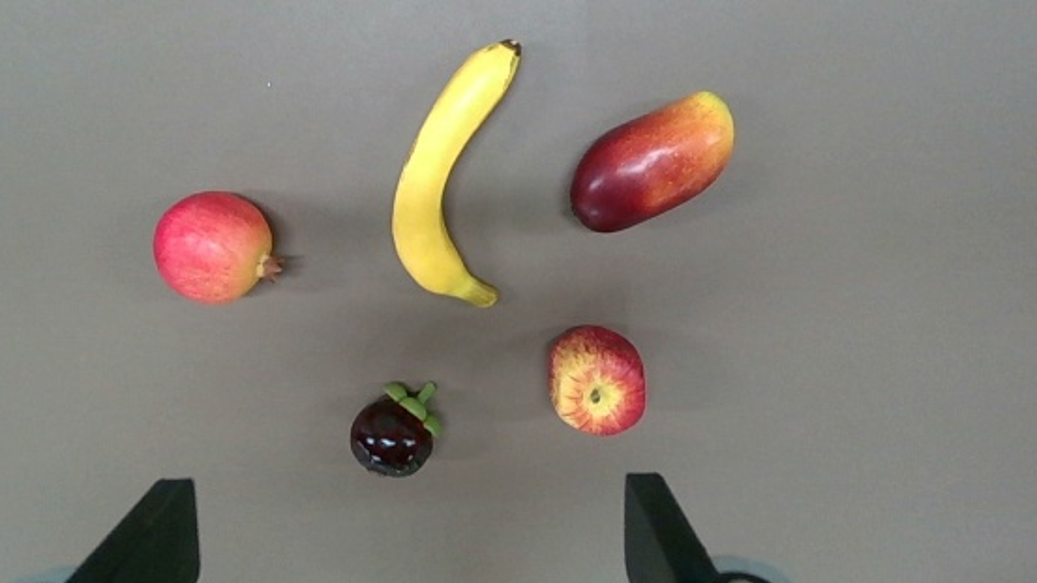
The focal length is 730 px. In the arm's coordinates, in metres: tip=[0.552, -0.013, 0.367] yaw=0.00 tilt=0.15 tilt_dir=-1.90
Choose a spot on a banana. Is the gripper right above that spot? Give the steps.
Banana: pixel (439, 173)
Going straight down, the gripper lands at: (472, 183)
Gap right in the picture ≈ -0.020 m
Gap up in the picture ≈ 0.014 m
Picture right, in the arm's axes = (cos(yaw), sin(yaw)) = (cos(0.00), sin(0.00)) = (1.000, 0.000)
Picture up, in the arm's axes = (-sin(yaw), cos(yaw)) = (0.000, 1.000)
Move = gap right · picture right + gap up · picture up = -0.020 · (1.000, 0.000) + 0.014 · (0.000, 1.000) = (-0.020, 0.014) m
Goal = tip + move = (0.552, -0.013) + (-0.020, 0.014) = (0.532, 0.001) m
Length of the move = √((-0.020)² + 0.014²) = 0.024 m
Lined up (within 0.02 m)? 0.024 ≥ 0.02, so no
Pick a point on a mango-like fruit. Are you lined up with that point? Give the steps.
Mango-like fruit: pixel (653, 158)
Going straight down, the gripper lands at: (472, 183)
Gap right in the picture ≈ 0.118 m
Gap up in the picture ≈ 0.025 m
Picture right, in the arm's axes = (cos(yaw), sin(yaw)) = (cos(0.00), sin(0.00)) = (1.000, 0.000)
Picture up, in the arm's axes = (-sin(yaw), cos(yaw)) = (0.000, 1.000)
Move = gap right · picture right + gap up · picture up = 0.118 · (1.000, 0.000) + 0.025 · (0.000, 1.000) = (0.118, 0.025) m
Goal = tip + move = (0.552, -0.013) + (0.118, 0.025) = (0.670, 0.012) m
Length of the move = √(0.118² + 0.025²) = 0.121 m
Lined up (within 0.02 m)? 0.121 ≥ 0.02, so no
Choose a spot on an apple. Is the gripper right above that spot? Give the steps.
Apple: pixel (597, 381)
Going straight down, the gripper lands at: (472, 183)
Gap right in the picture ≈ 0.085 m
Gap up in the picture ≈ -0.127 m
Picture right, in the arm's axes = (cos(yaw), sin(yaw)) = (cos(0.00), sin(0.00)) = (1.000, 0.000)
Picture up, in the arm's axes = (-sin(yaw), cos(yaw)) = (0.000, 1.000)
Move = gap right · picture right + gap up · picture up = 0.085 · (1.000, 0.000) + (-0.127) · (0.000, 1.000) = (0.085, -0.127) m
Goal = tip + move = (0.552, -0.013) + (0.085, -0.127) = (0.637, -0.140) m
Length of the move = √(0.085² + (-0.127)²) = 0.153 m
Lined up (within 0.02 m)? 0.153 ≥ 0.02, so no
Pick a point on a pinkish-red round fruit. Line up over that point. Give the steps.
Pinkish-red round fruit: pixel (214, 244)
Going straight down, the gripper lands at: (472, 183)
Gap right in the picture ≈ -0.167 m
Gap up in the picture ≈ -0.025 m
Picture right, in the arm's axes = (cos(yaw), sin(yaw)) = (cos(0.00), sin(0.00)) = (1.000, 0.000)
Picture up, in the arm's axes = (-sin(yaw), cos(yaw)) = (0.000, 1.000)
Move = gap right · picture right + gap up · picture up = -0.167 · (1.000, 0.000) + (-0.025) · (0.000, 1.000) = (-0.167, -0.025) m
Goal = tip + move = (0.552, -0.013) + (-0.167, -0.025) = (0.385, -0.038) m
Length of the move = √((-0.167)² + (-0.025)²) = 0.169 m
Lined up already (within 0.02 m)? 0.169 ≥ 0.02, so no
